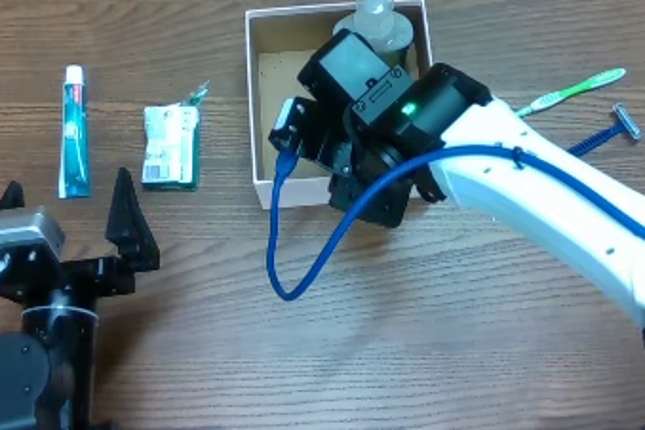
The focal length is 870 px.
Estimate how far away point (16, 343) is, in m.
0.591
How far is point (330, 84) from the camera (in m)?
0.657
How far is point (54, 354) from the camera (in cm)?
60.5
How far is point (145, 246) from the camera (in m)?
0.712
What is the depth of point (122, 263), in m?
0.723
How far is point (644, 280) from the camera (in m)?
0.454
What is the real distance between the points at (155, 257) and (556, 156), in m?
0.366
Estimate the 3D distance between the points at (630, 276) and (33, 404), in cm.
39.0
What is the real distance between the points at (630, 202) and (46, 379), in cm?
39.5
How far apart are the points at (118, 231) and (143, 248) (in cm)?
3.3
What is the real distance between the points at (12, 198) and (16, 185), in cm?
1.4
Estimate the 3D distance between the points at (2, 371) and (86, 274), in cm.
10.9
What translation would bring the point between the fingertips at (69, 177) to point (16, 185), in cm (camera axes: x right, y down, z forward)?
-4.7, 0.7, 0.2
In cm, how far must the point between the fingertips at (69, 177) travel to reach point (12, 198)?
5.0
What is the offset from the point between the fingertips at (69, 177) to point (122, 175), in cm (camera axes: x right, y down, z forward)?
5.1, -0.3, -2.0
